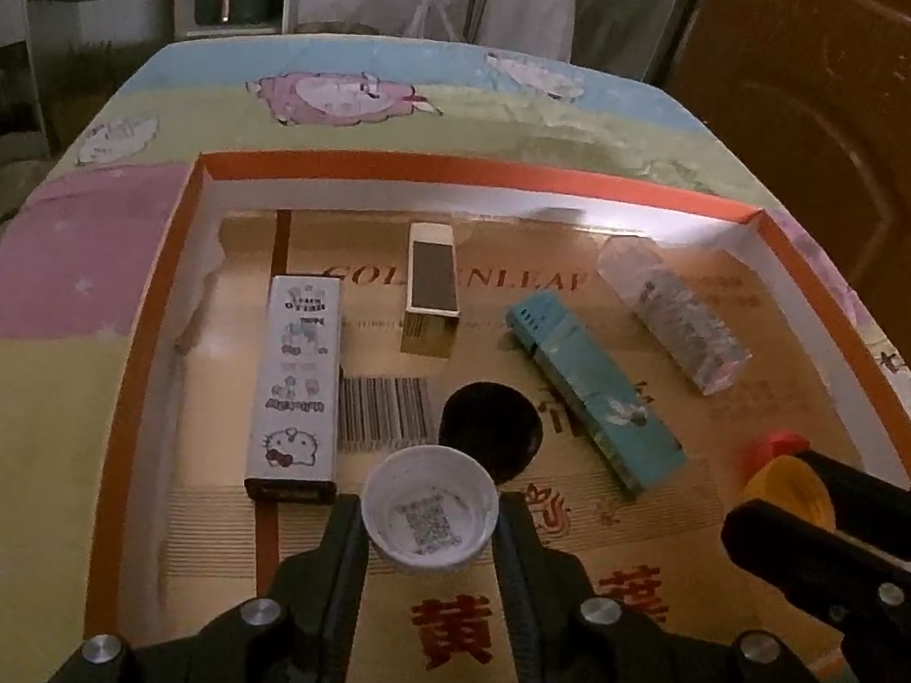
What is the depth value of the teal box @ 591,402?
16.9 centimeters
Depth-wise, the pastel cartoon cloth or the white cap @ 429,522: which comes first?
the white cap
depth from camera for the black cap @ 492,429
15.6 centimeters
How wide is the white cap @ 429,522, for grasping purposes?
3.0 centimeters
For my depth test, please say which of the gold box @ 431,288 and the orange-rimmed cardboard tray is the farther object.
the orange-rimmed cardboard tray
what depth is the white cartoon box @ 298,389 at
15.1 centimeters
